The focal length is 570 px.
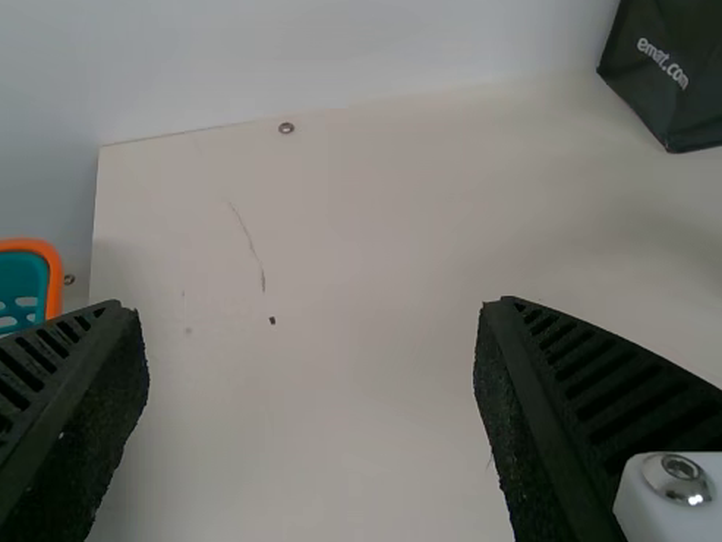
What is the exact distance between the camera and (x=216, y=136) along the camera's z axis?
0.516m

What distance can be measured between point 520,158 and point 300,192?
0.624 feet

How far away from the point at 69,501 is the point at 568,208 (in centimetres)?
43.3

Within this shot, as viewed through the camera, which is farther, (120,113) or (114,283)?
(120,113)

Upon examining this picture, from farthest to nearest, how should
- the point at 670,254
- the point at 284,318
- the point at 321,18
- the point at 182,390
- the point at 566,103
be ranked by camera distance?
1. the point at 566,103
2. the point at 321,18
3. the point at 670,254
4. the point at 284,318
5. the point at 182,390

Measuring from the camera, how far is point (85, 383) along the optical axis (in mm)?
93

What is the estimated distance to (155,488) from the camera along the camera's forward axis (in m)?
0.327

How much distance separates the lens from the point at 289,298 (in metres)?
0.406

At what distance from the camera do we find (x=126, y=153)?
50.5 cm

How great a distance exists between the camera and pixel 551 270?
0.419 m

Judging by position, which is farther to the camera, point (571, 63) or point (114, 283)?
point (571, 63)

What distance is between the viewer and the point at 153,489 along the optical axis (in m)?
0.327

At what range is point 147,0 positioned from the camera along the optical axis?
428 mm

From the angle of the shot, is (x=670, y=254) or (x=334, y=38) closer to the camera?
(x=670, y=254)

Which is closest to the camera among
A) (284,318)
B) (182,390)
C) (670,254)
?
(182,390)

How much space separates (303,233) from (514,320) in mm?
341

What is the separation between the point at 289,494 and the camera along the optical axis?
0.324 meters

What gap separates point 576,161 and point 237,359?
324mm

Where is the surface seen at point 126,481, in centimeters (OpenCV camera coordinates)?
(-13.6, 12.2, 32.9)

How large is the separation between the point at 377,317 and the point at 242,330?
3.66 inches

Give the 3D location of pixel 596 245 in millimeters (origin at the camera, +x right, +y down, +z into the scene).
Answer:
(177, -19, 432)

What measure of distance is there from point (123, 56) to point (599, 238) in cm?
40.4

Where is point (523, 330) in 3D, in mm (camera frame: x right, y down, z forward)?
(31, 11, 109)
